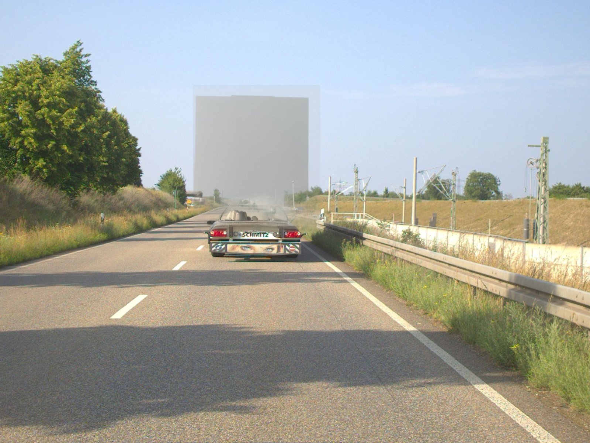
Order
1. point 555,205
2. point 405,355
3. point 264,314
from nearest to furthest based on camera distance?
point 405,355 → point 264,314 → point 555,205

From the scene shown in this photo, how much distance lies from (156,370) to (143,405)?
5.61 feet

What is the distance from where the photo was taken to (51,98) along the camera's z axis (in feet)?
199

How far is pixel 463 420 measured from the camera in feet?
29.8

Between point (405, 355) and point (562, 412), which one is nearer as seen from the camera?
point (562, 412)

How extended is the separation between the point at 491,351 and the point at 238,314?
5.18 meters

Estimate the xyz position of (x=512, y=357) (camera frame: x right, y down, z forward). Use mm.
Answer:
(1963, 1218, 11453)

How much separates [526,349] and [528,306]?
2450mm

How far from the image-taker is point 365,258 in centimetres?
3000

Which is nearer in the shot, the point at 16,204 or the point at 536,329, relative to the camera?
the point at 536,329

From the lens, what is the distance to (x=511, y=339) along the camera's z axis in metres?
11.7

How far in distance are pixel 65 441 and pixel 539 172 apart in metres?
65.3

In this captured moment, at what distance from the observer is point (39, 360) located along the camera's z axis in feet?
39.0

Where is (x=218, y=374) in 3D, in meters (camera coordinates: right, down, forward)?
(-0.68, 1.35, 11.18)

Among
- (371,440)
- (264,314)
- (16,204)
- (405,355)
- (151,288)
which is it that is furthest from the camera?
(16,204)

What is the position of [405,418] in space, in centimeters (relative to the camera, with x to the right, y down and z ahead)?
(79, 141, 909)

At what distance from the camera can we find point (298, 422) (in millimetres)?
8740

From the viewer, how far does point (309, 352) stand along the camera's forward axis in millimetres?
13011

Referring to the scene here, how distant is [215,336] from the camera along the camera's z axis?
1431 centimetres

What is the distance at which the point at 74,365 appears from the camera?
37.9 feet

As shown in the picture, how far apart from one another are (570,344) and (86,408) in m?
4.39

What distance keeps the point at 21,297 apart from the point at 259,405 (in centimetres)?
1101

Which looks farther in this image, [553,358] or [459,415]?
[553,358]
